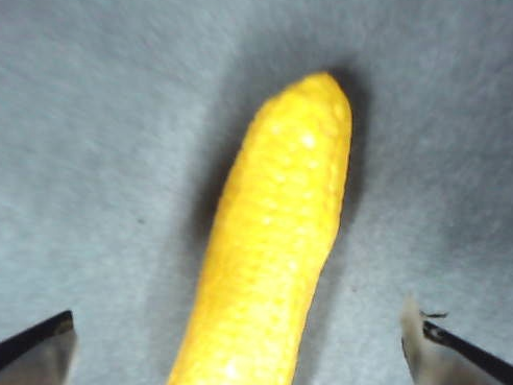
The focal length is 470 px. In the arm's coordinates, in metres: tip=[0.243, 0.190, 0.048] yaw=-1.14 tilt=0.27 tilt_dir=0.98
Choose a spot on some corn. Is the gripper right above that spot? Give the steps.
Corn: at (262, 287)
Where the gripper would land: (246, 317)
Error right in the picture ≈ 0.005 m
Error up in the picture ≈ 0.009 m
Picture right, in the arm's axes = (cos(yaw), sin(yaw)) = (cos(-1.14), sin(-1.14)) = (0.418, -0.909)
Picture up, in the arm's axes = (-sin(yaw), cos(yaw)) = (0.909, 0.418)
Move = error right × picture right + error up × picture up = 0.005 × (0.418, -0.909) + 0.009 × (0.909, 0.418) = (0.010, -0.001) m
Goal = tip + move = (0.243, 0.190) + (0.010, -0.001) = (0.253, 0.189) m
Length of the move = √(0.010² + (-0.001)²) = 0.010 m
Lined up (within 0.02 m)? 0.010 < 0.02, so yes
